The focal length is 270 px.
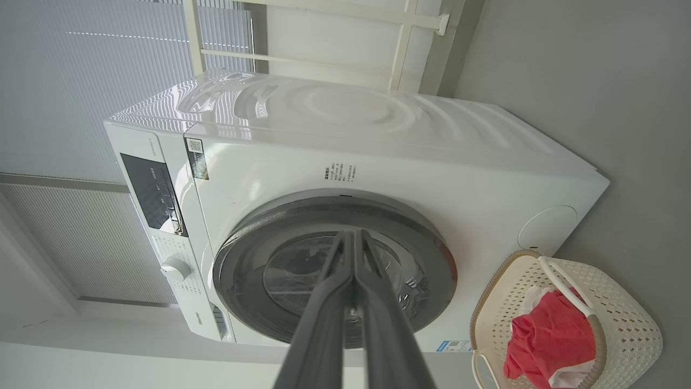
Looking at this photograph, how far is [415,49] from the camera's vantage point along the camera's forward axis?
1153 millimetres

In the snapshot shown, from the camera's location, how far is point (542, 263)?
0.398 metres

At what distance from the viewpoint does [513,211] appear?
451 millimetres

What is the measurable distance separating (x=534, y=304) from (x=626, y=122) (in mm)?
355

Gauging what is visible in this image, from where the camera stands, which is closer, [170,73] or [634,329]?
[634,329]

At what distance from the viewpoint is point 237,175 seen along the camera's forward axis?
41.9 centimetres

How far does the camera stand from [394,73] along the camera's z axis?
3.720ft

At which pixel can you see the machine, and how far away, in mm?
(486, 178), 416 mm

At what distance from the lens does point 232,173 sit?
41.7cm

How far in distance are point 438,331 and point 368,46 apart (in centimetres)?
114.8

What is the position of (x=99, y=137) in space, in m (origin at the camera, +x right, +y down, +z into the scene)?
(-1.218, -0.392, 1.288)

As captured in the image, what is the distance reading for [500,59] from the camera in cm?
80.3

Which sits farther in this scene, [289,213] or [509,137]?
[509,137]

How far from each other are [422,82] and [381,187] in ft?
3.379

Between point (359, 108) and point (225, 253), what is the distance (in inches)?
16.30

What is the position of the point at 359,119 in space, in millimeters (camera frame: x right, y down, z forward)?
(31, -194, 530)

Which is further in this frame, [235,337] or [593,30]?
[235,337]

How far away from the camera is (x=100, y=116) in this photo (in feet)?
4.051
